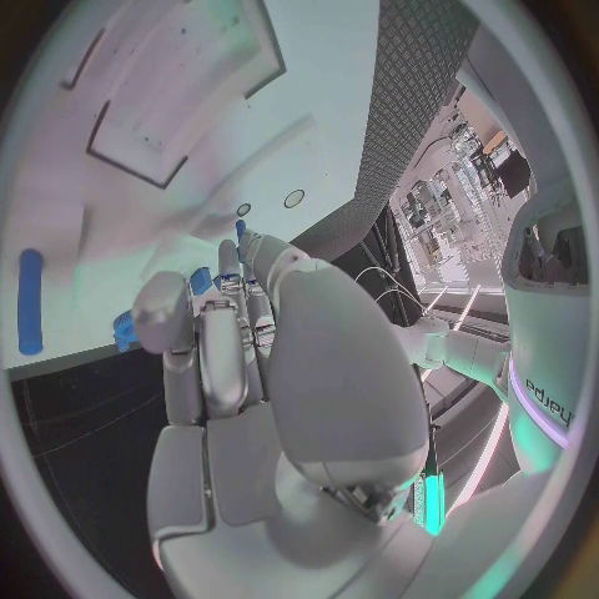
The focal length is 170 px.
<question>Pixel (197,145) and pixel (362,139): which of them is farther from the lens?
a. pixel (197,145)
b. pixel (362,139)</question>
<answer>b</answer>
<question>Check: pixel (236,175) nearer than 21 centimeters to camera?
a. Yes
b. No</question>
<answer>a</answer>
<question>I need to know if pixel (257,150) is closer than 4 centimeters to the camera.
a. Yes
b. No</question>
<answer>b</answer>
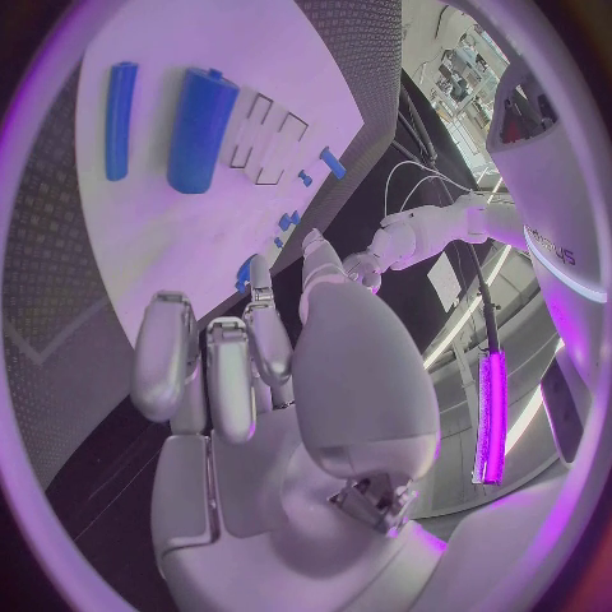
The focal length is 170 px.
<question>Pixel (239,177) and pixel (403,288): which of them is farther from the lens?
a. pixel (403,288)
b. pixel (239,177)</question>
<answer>a</answer>
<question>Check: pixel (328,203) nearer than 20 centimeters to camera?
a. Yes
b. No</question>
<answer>b</answer>
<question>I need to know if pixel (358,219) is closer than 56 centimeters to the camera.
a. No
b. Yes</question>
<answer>a</answer>
